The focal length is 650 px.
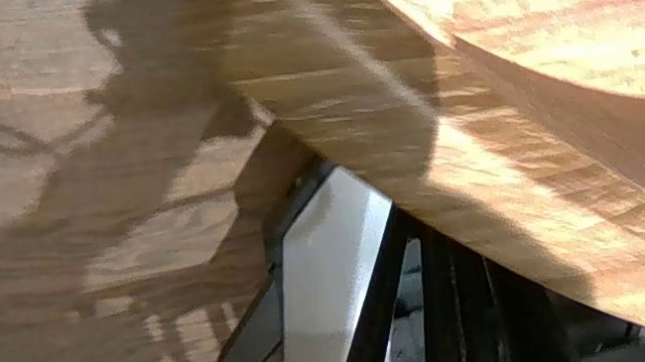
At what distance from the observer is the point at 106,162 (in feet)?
2.465

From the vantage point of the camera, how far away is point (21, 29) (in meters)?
0.704

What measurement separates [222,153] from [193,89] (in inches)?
3.01

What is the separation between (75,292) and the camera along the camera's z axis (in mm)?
808

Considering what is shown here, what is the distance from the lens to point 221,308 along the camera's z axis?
32.18 inches

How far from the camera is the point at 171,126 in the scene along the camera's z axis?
73.8 centimetres

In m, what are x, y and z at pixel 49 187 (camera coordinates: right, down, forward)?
(-0.303, 0.009, 0.761)

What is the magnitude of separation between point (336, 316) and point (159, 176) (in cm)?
34.0

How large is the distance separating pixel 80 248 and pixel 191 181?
0.157 metres

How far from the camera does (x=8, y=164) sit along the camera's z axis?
75.1cm

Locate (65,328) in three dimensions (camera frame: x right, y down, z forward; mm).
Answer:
(-313, 183, 826)

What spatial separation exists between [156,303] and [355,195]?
17.60 inches

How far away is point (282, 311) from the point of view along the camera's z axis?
0.513 m

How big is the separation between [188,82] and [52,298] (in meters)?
0.318

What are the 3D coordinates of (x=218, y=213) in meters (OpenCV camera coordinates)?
(-0.119, 0.038, 0.772)

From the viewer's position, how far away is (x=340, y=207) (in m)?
0.463

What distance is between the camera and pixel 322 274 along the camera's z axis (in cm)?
49.0
